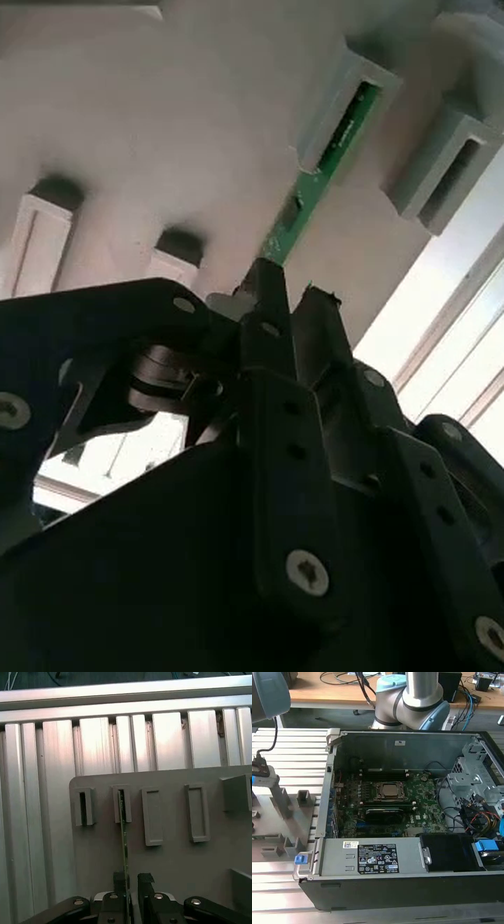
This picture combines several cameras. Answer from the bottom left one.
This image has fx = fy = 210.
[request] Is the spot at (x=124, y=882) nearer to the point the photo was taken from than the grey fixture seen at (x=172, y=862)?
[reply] Yes
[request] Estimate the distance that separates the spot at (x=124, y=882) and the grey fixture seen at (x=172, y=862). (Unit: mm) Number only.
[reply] 96
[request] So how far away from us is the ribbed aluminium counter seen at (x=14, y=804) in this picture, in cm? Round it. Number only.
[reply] 22
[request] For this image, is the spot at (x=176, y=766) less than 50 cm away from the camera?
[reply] Yes
